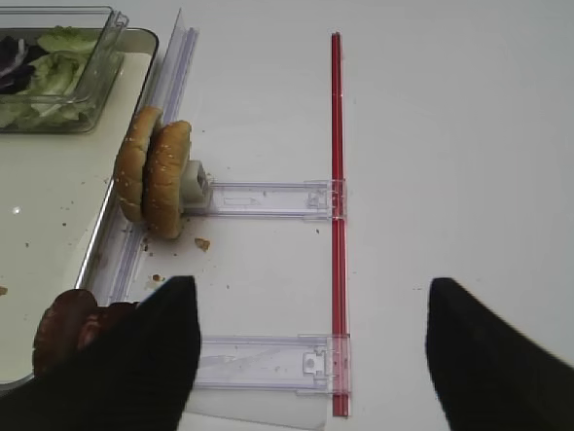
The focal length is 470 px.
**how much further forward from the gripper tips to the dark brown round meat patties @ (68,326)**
12.6 cm.

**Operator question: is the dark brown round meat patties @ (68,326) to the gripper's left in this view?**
Yes.

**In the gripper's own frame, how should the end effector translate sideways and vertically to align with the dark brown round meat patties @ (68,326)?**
13.9 cm to the left, then 10.2 cm down.

